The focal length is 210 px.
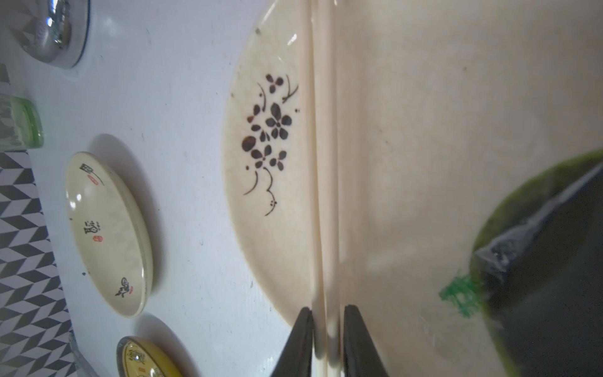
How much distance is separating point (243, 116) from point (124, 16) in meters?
0.153

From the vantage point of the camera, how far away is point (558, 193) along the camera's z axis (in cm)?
6.2

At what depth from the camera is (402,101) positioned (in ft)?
0.252

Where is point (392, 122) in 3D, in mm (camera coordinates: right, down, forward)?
(29, -26, 80)

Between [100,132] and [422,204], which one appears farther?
[100,132]

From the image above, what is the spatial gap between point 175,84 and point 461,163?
6.85 inches

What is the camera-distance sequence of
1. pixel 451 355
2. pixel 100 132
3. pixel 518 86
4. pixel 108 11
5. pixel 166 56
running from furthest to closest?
pixel 100 132 → pixel 108 11 → pixel 166 56 → pixel 451 355 → pixel 518 86

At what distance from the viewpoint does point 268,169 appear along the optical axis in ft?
0.343

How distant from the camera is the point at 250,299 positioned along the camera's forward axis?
14.3cm

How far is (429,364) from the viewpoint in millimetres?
88

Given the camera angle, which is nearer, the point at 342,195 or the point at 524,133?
the point at 524,133

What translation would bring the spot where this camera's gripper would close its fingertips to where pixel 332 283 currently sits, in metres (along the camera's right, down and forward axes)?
(0.007, -0.013, 0.002)

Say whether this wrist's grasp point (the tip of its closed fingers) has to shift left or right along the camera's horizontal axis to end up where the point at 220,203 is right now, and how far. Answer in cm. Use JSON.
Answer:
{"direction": "left", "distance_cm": 6.4}

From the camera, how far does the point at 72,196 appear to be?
232 mm

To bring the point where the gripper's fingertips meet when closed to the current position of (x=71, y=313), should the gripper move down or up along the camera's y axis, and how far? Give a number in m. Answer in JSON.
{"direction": "down", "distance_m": 0.153}

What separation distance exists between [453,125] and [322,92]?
0.050 m

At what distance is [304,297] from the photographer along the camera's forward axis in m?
0.109

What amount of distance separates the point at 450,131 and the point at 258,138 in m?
0.080

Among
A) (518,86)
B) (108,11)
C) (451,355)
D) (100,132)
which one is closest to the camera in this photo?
(518,86)

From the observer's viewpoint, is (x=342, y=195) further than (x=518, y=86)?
Yes

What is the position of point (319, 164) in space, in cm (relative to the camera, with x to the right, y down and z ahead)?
(0.2, -1.3, 9.5)

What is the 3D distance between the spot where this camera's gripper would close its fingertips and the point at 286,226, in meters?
0.041

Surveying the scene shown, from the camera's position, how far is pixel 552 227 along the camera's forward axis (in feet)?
0.208

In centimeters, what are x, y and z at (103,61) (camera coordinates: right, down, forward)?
(-18.5, -11.0, 18.3)

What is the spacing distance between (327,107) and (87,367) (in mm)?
644

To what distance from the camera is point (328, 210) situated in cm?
9.6

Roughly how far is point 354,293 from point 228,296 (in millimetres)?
102
